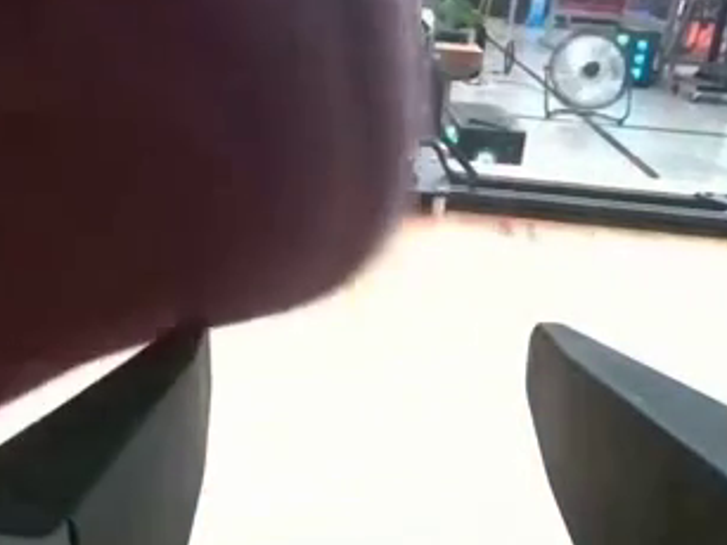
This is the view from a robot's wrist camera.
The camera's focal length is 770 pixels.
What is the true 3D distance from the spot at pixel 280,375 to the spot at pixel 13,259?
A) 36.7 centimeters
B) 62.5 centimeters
A)
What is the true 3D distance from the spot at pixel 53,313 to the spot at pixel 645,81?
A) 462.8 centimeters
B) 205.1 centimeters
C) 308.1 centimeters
A)
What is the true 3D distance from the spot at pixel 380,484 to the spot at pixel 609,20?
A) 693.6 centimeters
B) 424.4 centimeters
B)
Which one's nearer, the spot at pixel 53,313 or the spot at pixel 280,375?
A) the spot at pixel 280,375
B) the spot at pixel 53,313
B)
